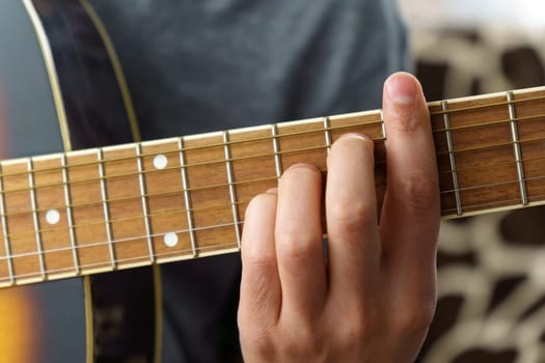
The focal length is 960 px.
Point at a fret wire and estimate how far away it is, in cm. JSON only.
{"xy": [106, 207], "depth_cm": 42.1}
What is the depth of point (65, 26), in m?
0.467
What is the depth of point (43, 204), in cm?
42.8
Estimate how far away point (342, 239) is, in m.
0.390
